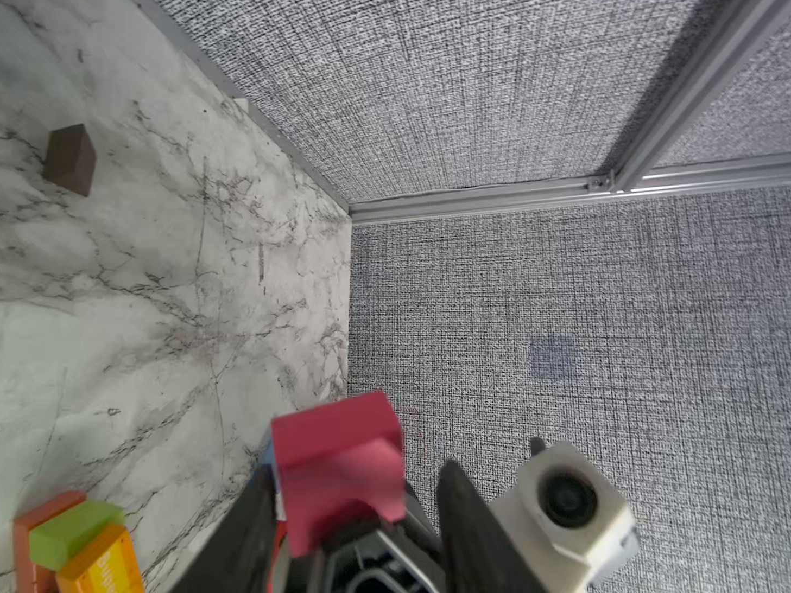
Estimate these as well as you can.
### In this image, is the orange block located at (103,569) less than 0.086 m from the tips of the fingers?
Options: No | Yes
No

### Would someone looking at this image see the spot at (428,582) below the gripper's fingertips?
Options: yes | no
yes

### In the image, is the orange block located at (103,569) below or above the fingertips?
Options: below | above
below

